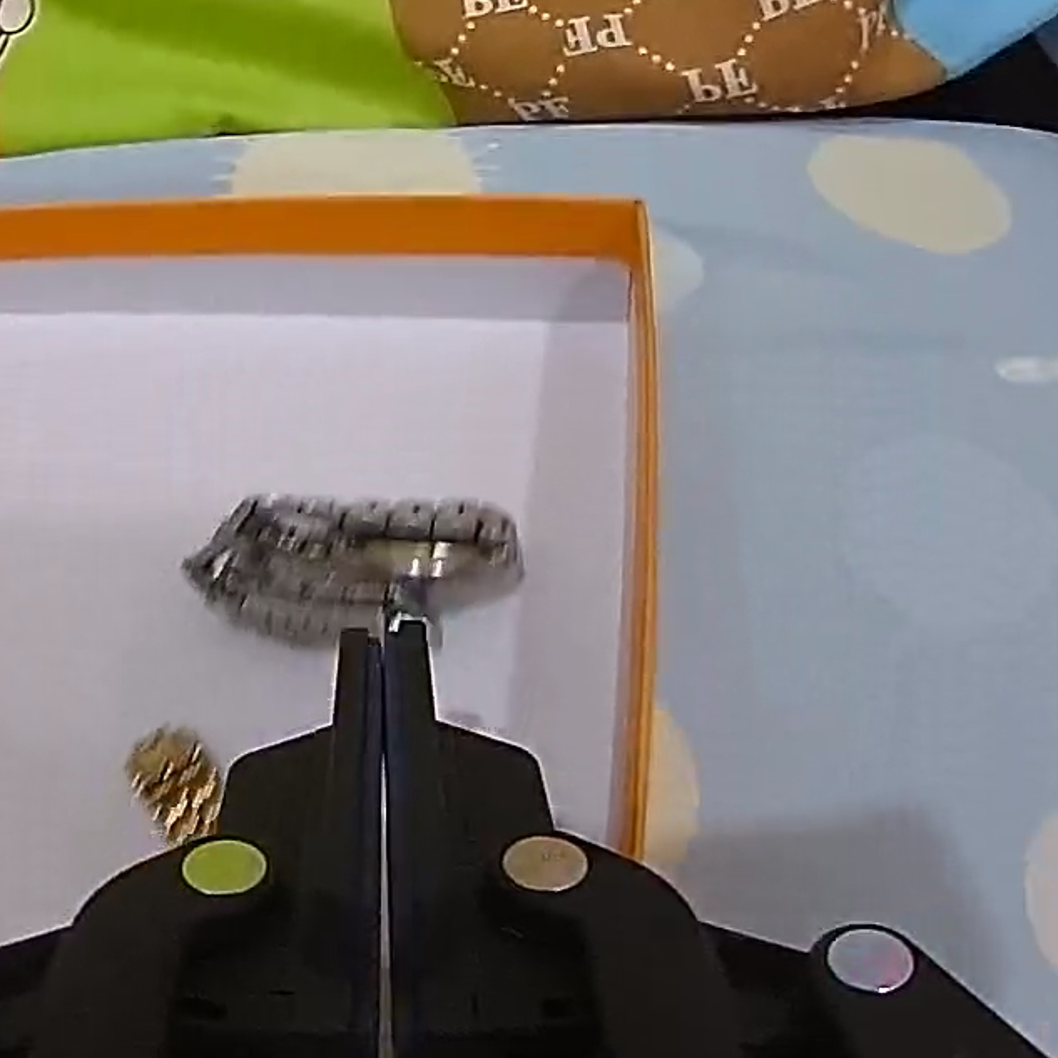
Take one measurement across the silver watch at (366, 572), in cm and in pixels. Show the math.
Real size ≈ 5.6 cm
Edge pixels: (184, 567), (520, 577)
Size in pixels = √((520 − 184)² + (577 − 567)²) = 336 px
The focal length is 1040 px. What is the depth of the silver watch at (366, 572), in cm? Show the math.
Distance from the camera = focal length × real size ÷ size in pixels = 1040 × 5.6 ÷ 336 = 17.3 cm
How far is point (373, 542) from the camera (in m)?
0.168
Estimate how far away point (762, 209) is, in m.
0.229
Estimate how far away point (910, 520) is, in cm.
16.8
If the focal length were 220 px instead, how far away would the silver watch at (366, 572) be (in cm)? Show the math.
Distance from the camera = focal length × real size ÷ size in pixels = 220 × 5.6 ÷ 336 = 3.7 cm
